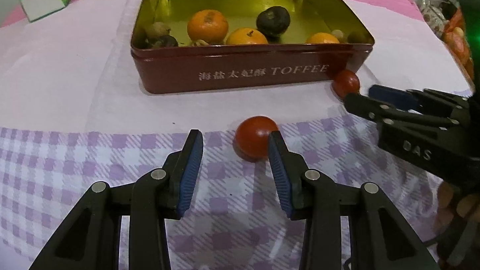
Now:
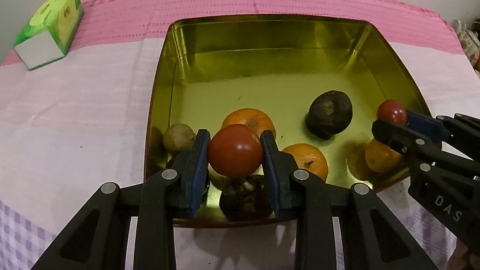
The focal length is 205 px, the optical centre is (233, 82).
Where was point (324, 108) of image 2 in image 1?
[267, 15]
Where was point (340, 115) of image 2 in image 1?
[279, 18]
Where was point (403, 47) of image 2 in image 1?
[355, 2]
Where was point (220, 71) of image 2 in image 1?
[192, 5]
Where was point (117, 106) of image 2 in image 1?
[110, 29]
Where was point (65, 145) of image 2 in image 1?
[62, 62]
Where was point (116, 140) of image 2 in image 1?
[107, 49]
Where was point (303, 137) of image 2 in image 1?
hidden
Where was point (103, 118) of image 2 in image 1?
[98, 38]
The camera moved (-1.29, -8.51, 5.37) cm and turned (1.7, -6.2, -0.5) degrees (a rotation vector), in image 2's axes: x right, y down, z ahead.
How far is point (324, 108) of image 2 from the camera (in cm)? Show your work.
Match in image 1: (267, 15)
Lens distortion: too large to triangulate
Depth ≈ 15.8 cm
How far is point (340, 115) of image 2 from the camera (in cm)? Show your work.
Match in image 1: (279, 18)
Lens distortion: too large to triangulate
Depth ≈ 15.0 cm
